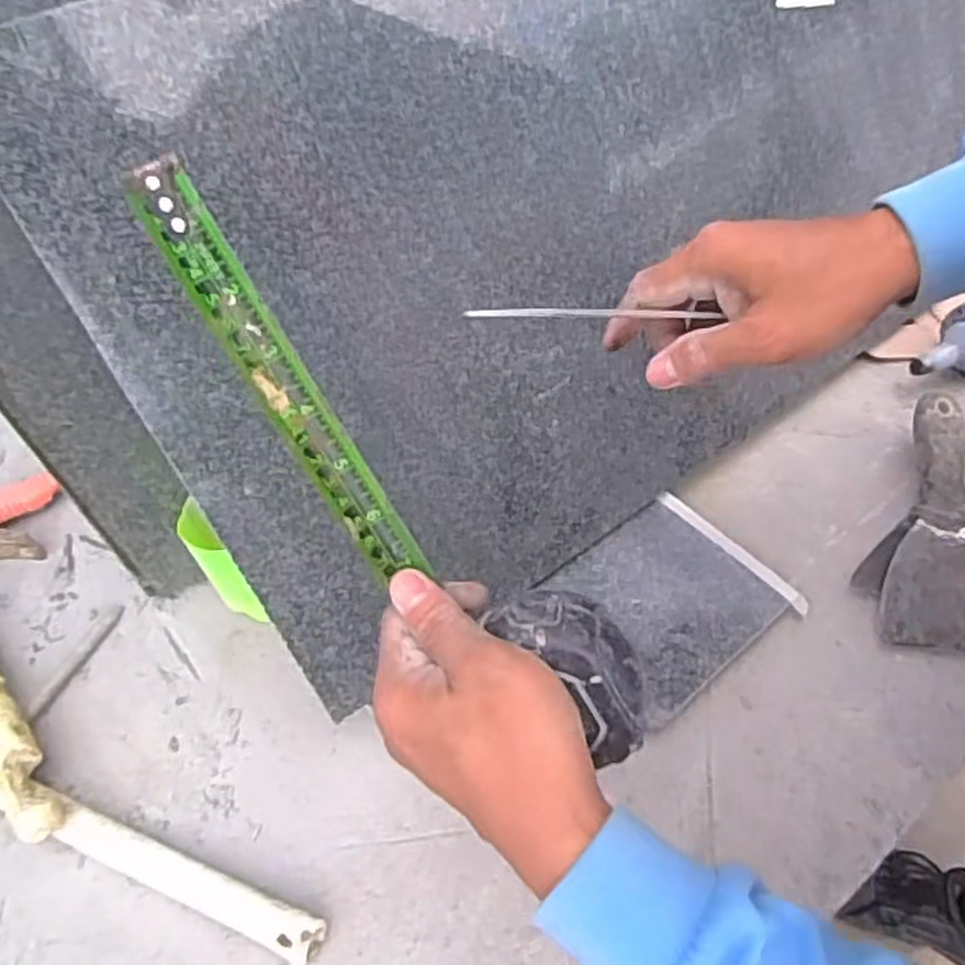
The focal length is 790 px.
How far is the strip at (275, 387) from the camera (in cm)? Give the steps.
Edges: (143, 165), (395, 572)
Real span: about 18.4 cm
Apparent span = sqrt((395 - 143)^2 + (572 - 165)^2) = 479 px
Distance = focal length * real span / apparent span = 790 * 18.4 / 479 = 30.3 cm
